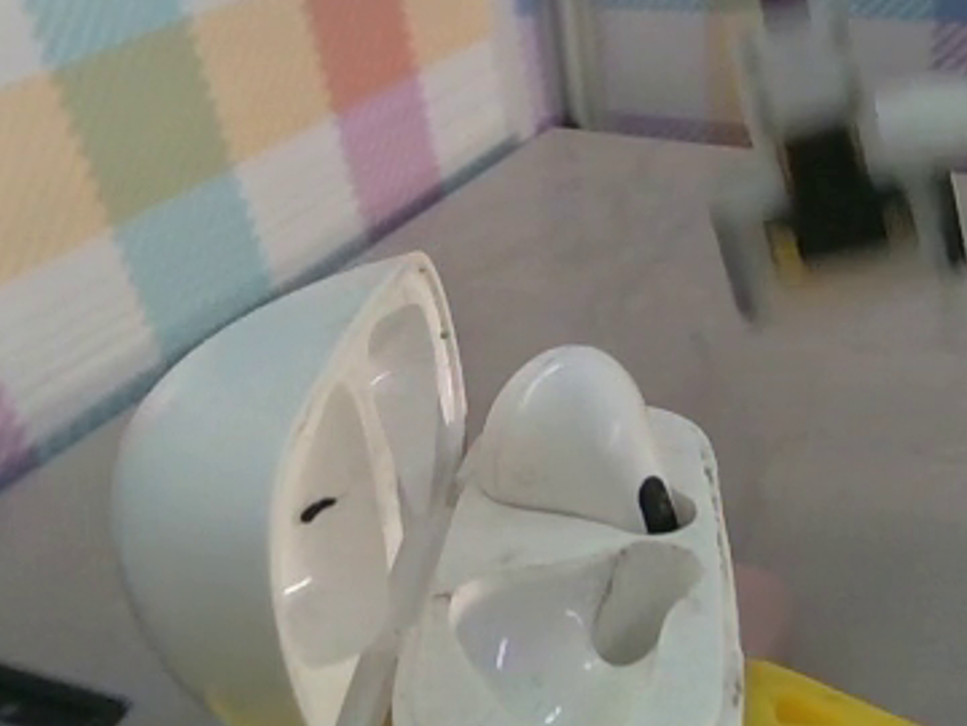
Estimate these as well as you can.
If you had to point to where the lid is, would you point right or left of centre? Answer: Left.
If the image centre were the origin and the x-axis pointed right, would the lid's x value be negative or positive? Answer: Negative.
